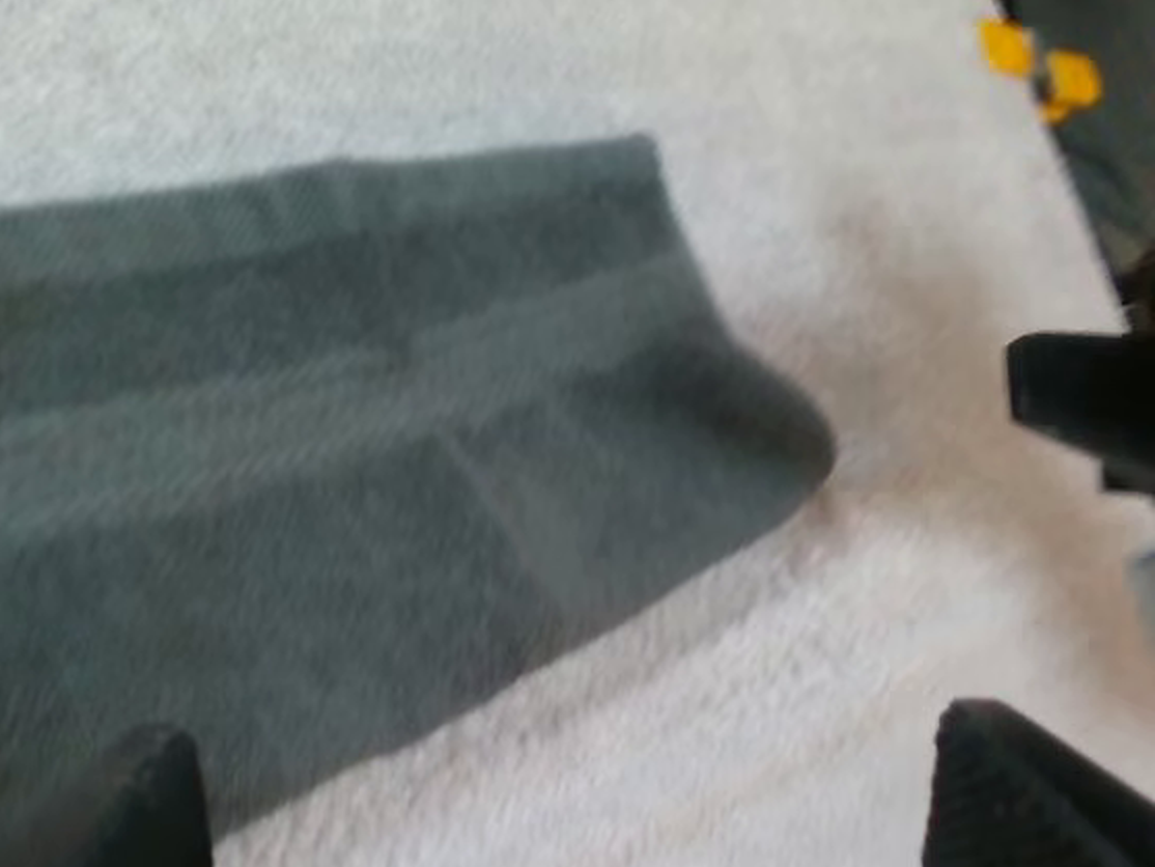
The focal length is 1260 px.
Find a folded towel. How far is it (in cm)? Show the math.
Pixel: (305, 438)
Opposite edges: (266, 180), (348, 766)
Apparent size = √((348 − 266)² + (766 − 180)²) = 592 px
True size ≈ 14.1 cm
Distance from the camera = focal length × true size / apparent size = 1260 × 14.1 / 592 = 30.0 cm
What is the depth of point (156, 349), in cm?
28.0
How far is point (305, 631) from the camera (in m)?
0.29
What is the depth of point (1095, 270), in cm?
59.3
